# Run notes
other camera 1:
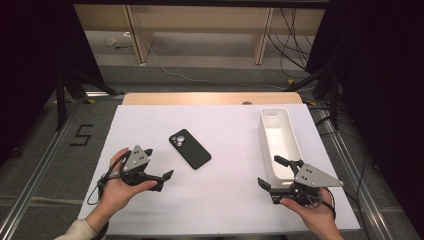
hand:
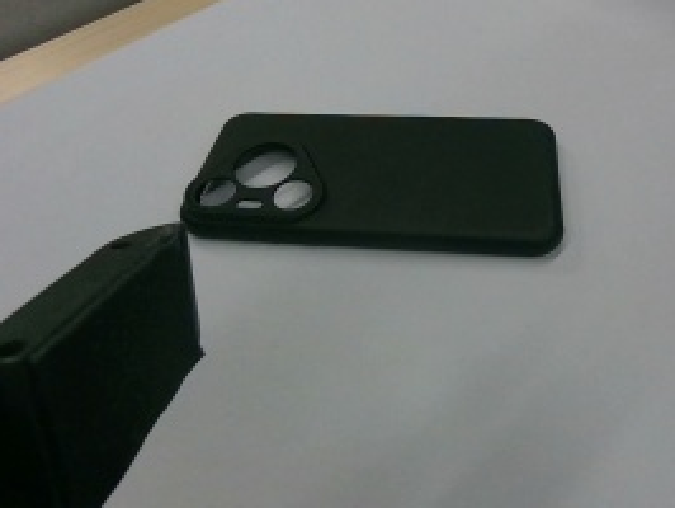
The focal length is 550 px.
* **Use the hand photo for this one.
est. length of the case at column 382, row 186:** 16cm
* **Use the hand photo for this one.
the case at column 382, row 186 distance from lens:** 24cm
